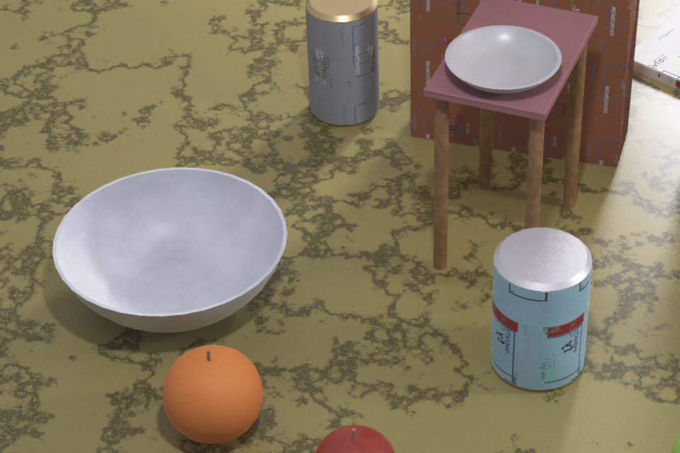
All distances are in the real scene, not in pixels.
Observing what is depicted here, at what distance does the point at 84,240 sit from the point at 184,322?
15.1 cm

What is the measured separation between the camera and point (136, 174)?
1480mm

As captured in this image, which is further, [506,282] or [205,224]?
[205,224]

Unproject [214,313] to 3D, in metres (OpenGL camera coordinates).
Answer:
(-0.098, -0.069, -1.355)

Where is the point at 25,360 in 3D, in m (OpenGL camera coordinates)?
(-0.253, -0.108, -1.389)

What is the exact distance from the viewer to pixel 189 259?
1475 millimetres

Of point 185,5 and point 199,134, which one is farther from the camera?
point 185,5

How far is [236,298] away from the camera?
1.353m

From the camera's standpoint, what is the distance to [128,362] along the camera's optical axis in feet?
4.539

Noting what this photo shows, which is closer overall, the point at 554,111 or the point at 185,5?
the point at 554,111

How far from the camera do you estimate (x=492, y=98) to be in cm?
132.6

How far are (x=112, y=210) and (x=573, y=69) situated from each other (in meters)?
0.407

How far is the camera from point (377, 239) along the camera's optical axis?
1495 mm

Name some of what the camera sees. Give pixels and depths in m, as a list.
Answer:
- bowl [503, 59]: 1.360 m

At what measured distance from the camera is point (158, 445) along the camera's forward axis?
131.1 cm

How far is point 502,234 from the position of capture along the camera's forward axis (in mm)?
1495

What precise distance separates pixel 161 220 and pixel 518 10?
0.353 meters

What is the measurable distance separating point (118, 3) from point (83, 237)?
43.5cm
